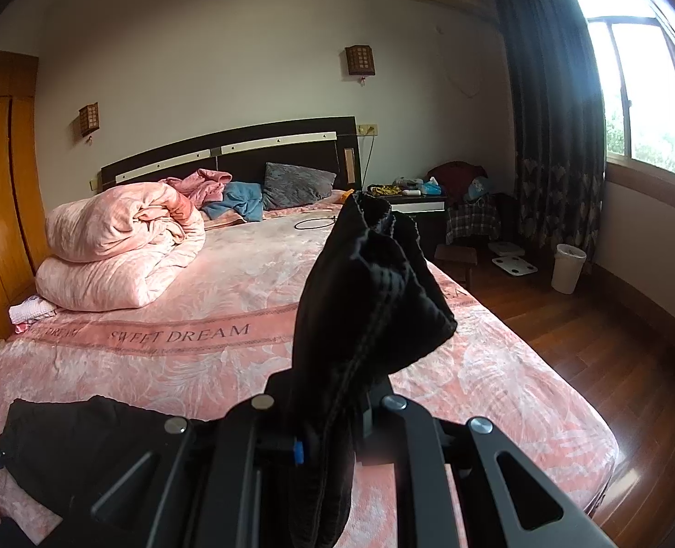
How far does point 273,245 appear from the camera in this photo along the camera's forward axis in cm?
109.6

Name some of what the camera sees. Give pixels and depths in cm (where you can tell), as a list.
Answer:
- rolled pink quilt [115,250]: 68.0 cm
- dark headboard [233,148]: 170.8 cm
- black padded pants [363,309]

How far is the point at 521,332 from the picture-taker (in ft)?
3.827

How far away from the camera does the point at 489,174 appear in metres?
2.142

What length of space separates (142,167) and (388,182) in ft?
6.079

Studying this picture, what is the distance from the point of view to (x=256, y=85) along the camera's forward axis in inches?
62.80

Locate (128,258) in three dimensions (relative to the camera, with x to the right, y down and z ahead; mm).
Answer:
(-656, -54, 712)

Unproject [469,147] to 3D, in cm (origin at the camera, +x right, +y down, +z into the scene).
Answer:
(111.5, -107.1, 203.0)

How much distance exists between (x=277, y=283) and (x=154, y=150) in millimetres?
1673

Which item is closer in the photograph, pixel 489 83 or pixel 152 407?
pixel 152 407

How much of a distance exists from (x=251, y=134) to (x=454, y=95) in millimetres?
1647

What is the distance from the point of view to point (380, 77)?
1722mm

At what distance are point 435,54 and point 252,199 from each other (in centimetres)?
188.7

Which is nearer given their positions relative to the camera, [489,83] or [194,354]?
[194,354]

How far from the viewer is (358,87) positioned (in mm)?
1729

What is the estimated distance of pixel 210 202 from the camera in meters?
1.465

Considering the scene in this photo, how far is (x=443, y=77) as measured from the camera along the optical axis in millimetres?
1776

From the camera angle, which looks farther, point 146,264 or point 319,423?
point 146,264
